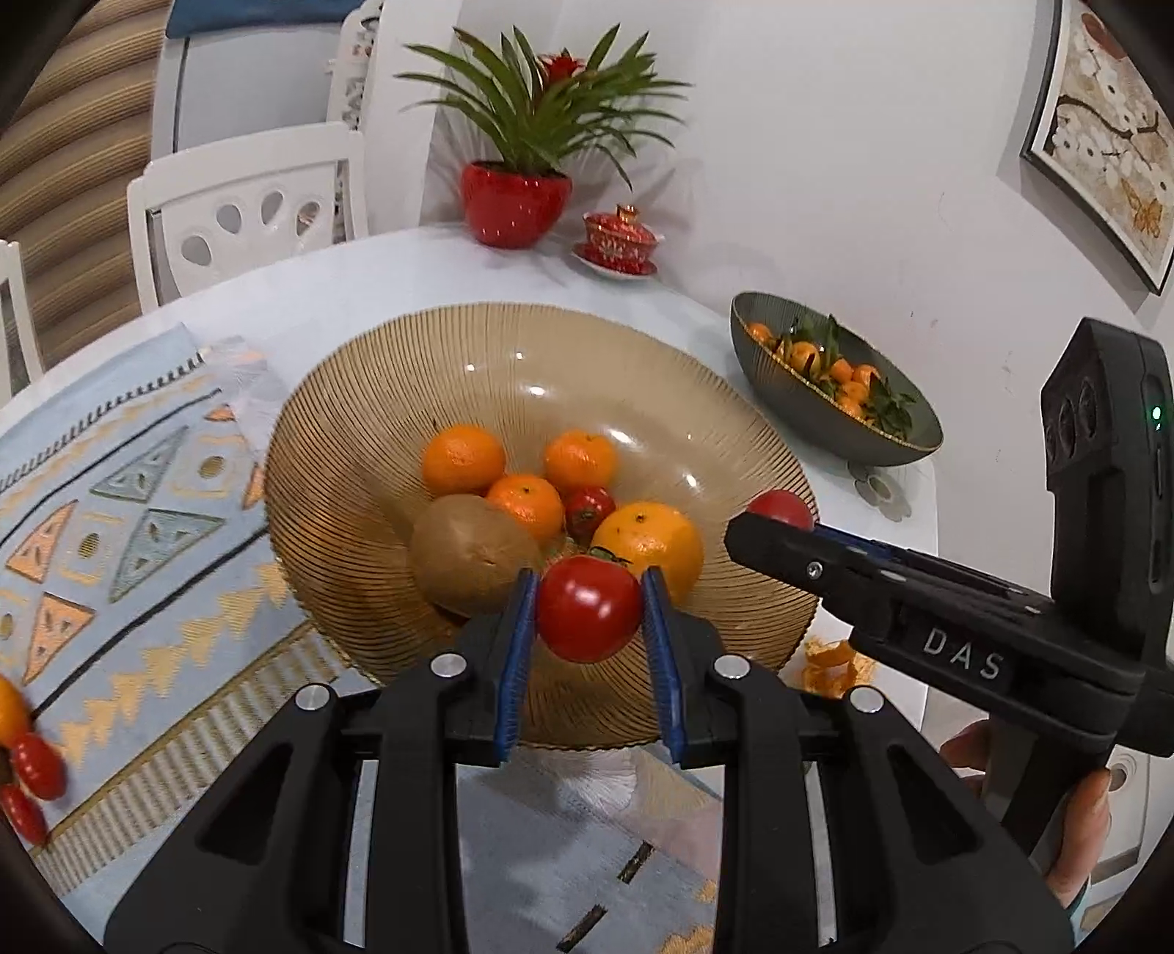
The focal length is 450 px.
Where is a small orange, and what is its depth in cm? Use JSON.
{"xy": [462, 459], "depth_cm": 22.5}
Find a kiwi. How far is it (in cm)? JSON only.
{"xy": [467, 551], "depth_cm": 17.1}
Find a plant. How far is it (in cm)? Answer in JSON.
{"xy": [544, 111], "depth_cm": 41.7}
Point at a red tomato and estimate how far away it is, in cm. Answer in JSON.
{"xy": [588, 601], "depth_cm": 10.6}
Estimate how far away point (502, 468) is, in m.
0.24
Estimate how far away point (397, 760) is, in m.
0.05
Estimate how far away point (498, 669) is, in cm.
8.0
